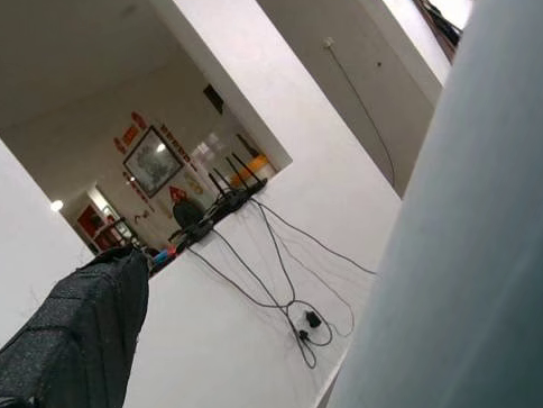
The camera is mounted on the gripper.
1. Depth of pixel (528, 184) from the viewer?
Roughly 9.8cm.
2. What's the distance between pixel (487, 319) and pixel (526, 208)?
Roughly 2.7cm.
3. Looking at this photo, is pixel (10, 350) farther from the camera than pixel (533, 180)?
No.
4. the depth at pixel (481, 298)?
Roughly 10.5cm.
